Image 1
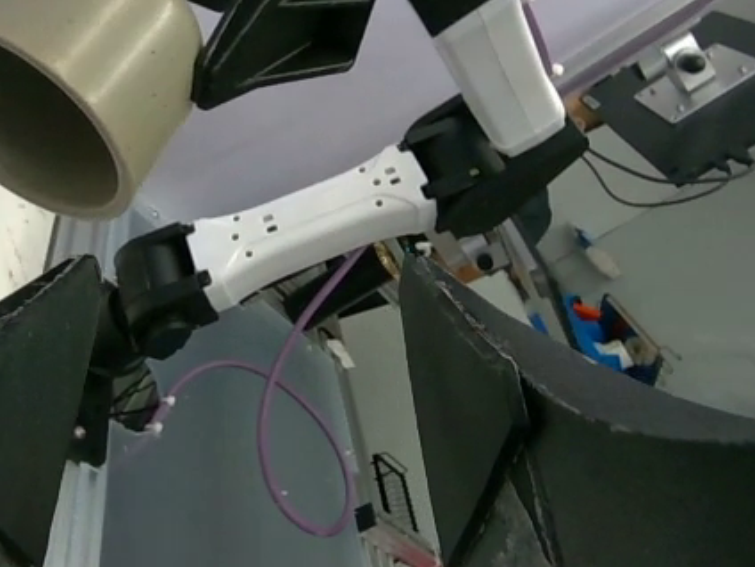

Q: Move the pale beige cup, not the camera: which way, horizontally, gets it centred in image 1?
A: right
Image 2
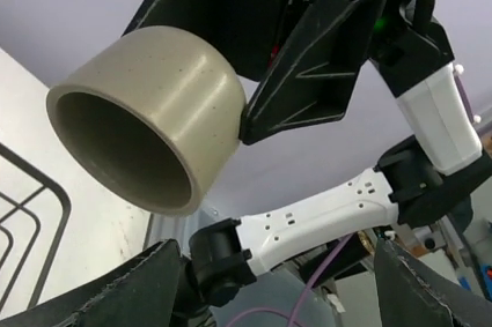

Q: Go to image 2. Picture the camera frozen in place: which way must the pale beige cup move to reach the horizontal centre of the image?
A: right
